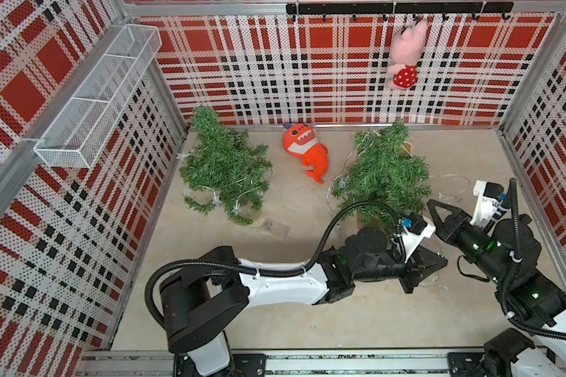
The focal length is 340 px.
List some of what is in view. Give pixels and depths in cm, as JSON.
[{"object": "green christmas tree wooden base", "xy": [228, 170], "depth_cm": 77.6}, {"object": "pink plush pig toy", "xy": [407, 46], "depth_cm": 94.3}, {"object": "red plush monster toy", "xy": [301, 141], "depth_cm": 108.8}]
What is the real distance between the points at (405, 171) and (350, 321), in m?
0.386
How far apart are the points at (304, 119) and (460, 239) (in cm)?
78.7
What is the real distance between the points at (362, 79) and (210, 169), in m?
0.596
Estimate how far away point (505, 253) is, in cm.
54.5
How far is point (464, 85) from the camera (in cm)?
115.9
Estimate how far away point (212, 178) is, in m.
0.828
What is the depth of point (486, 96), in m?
1.188
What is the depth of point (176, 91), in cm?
115.4
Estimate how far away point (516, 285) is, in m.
0.566
